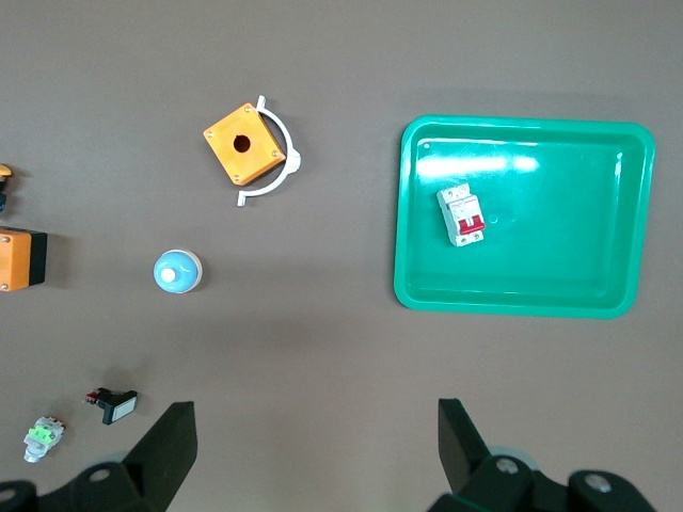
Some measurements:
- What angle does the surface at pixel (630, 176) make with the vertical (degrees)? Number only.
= 25
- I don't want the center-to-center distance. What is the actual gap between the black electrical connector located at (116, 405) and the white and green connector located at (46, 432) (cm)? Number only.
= 7.4
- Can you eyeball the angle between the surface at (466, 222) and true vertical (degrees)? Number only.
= 81
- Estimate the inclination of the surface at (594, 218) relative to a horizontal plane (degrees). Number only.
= 0
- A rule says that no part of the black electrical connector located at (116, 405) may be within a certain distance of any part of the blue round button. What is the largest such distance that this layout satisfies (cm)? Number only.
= 17.9
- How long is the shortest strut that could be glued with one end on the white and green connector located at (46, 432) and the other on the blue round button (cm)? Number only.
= 28.8
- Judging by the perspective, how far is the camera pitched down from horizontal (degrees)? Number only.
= 82
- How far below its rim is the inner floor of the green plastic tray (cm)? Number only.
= 2.7
